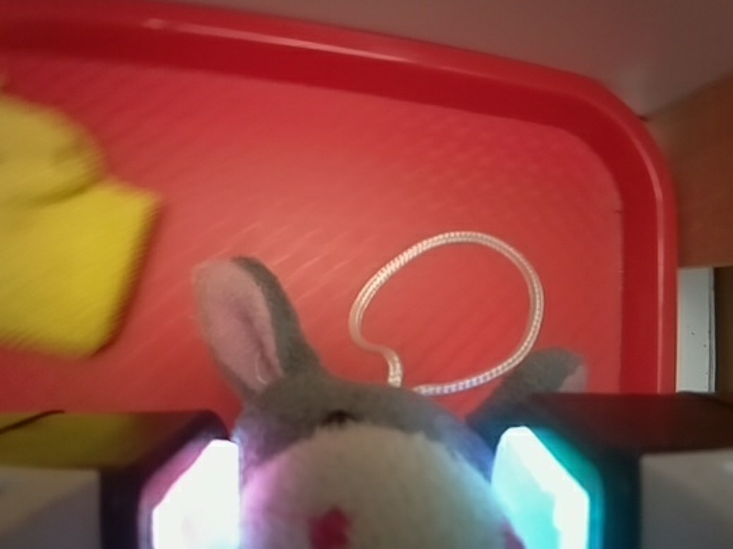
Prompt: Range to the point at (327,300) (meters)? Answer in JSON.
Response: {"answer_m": 0.198}

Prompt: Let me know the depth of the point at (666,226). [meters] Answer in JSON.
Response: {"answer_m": 0.219}

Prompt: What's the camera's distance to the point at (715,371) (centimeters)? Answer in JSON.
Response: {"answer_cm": 24.2}

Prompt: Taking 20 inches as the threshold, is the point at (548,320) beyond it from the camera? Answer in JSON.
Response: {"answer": false}

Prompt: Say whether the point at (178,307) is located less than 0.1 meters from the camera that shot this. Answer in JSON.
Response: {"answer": false}

